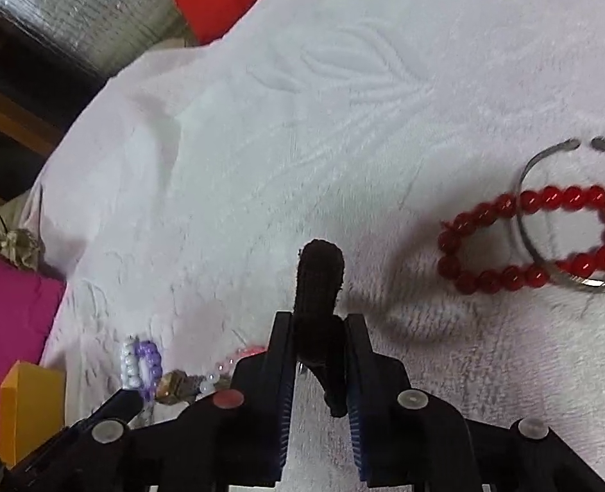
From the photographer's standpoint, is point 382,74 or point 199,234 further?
point 199,234

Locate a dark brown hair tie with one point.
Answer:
[322, 282]

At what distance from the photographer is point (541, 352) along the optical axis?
109 mm

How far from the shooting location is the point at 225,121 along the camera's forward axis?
31.6 centimetres

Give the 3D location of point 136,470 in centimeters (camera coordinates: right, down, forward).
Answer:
(-3.3, 4.5, 6.5)

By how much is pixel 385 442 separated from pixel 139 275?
28.9 cm

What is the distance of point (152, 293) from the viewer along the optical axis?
28.8cm

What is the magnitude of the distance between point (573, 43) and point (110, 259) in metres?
0.436

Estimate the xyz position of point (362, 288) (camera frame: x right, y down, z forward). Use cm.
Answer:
(2.5, 1.8, 16.4)

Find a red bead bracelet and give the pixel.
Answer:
(532, 237)

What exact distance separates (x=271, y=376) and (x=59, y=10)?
0.997 metres

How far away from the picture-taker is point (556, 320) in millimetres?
109

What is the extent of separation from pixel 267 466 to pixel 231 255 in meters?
0.171

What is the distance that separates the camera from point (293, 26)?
31.3 cm

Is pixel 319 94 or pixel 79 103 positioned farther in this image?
pixel 79 103

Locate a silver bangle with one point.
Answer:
[590, 211]

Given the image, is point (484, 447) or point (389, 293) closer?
point (484, 447)

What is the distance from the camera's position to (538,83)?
0.139m

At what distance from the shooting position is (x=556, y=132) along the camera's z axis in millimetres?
127

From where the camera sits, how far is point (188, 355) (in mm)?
228
